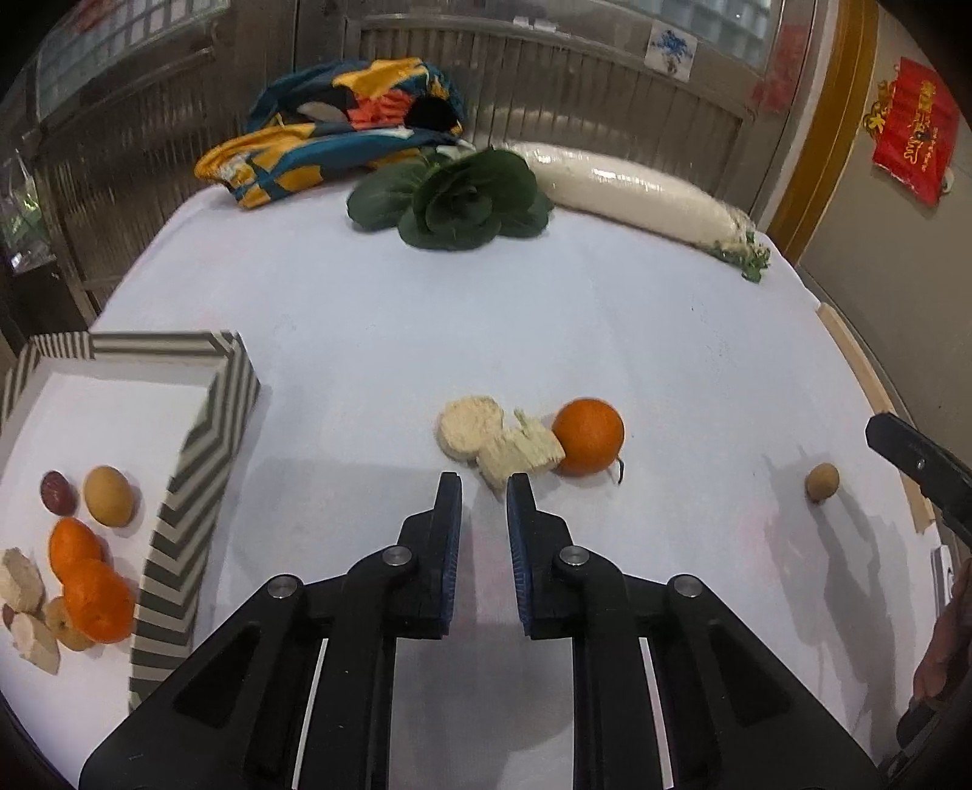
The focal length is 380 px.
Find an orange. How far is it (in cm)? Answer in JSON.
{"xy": [588, 435], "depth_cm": 13.9}
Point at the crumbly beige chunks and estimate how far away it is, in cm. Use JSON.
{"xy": [499, 439], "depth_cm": 14.0}
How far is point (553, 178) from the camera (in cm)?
31.6
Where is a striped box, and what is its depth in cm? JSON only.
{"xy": [200, 450], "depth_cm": 10.7}
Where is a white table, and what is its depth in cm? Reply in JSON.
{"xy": [607, 316], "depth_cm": 23.3}
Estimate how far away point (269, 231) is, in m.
0.262
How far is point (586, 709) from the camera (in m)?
0.042
